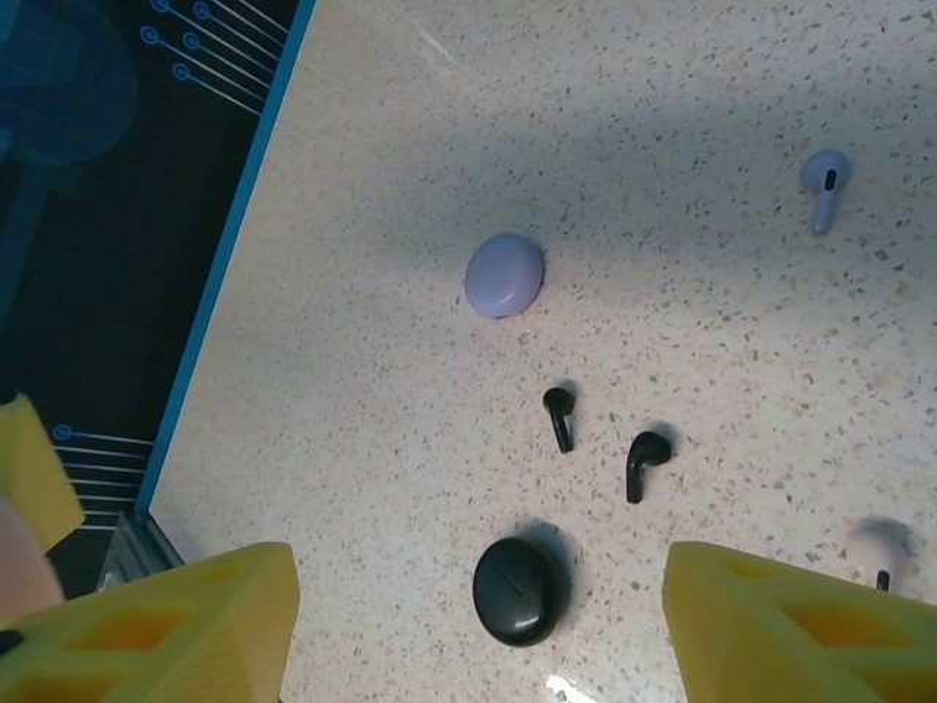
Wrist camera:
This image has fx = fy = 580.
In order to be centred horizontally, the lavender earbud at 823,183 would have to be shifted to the left.
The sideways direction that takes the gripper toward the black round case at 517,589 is right.
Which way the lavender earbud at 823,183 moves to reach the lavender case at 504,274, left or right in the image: left.
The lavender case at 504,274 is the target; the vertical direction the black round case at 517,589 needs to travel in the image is up.
